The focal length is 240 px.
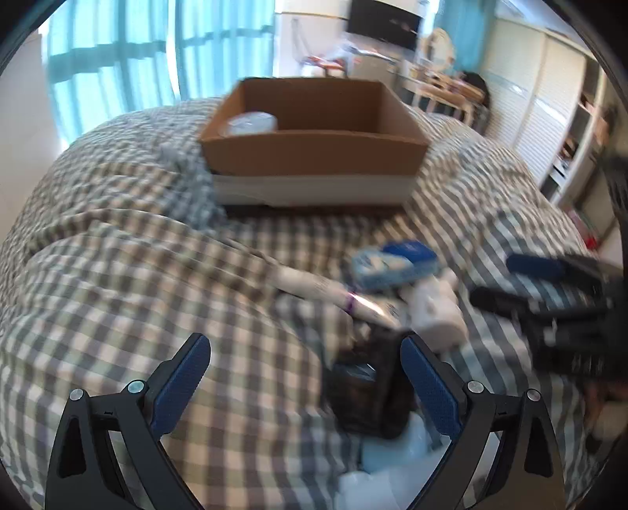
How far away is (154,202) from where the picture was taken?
210mm

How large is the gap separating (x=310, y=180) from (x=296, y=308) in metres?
0.121

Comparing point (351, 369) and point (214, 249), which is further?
point (214, 249)

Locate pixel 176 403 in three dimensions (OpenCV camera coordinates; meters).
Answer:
(-0.046, 0.048, 0.068)

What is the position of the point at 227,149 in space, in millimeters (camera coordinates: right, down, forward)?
(-67, -104, 185)

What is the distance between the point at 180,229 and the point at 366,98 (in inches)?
12.61

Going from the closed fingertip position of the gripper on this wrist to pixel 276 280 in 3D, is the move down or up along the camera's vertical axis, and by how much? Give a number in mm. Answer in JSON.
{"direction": "up", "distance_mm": 25}

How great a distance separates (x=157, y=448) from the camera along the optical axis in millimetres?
38

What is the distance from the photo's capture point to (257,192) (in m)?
0.230

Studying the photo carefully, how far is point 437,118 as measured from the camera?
1.772ft

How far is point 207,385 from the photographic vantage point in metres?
0.111

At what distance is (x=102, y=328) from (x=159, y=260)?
6.6 cm

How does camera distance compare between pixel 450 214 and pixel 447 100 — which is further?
pixel 447 100

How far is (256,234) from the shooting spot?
9.33 inches

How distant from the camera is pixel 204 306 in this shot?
0.149m

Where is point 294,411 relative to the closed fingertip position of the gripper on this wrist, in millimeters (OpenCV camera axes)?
(-6, 54, 1)

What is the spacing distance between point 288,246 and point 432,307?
14.1 centimetres

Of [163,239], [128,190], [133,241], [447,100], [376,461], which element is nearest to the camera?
[376,461]

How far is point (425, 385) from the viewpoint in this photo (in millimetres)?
79

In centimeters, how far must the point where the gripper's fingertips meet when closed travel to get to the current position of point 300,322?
4.7

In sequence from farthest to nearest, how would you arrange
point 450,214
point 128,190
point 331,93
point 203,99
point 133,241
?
point 203,99, point 331,93, point 450,214, point 128,190, point 133,241

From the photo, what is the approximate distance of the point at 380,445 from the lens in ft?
0.417

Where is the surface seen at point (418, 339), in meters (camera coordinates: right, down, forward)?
(0.052, 0.033, 0.099)

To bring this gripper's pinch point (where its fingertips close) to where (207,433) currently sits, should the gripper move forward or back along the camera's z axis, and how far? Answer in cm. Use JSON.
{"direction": "back", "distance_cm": 4.2}

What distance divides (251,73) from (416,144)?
2321 mm

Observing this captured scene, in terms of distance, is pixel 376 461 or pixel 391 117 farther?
pixel 391 117

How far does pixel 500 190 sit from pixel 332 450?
34.9 centimetres
